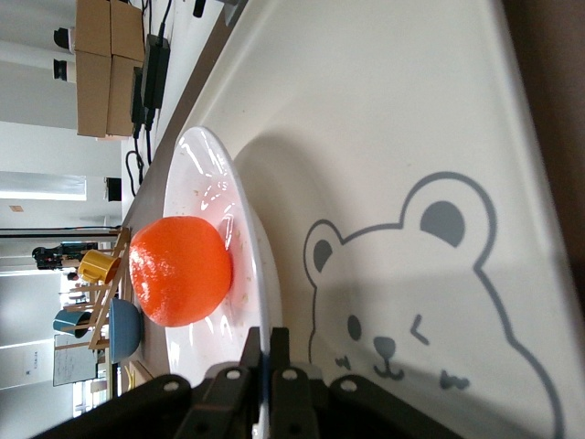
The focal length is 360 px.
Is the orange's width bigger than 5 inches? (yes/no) no
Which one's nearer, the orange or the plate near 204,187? the orange
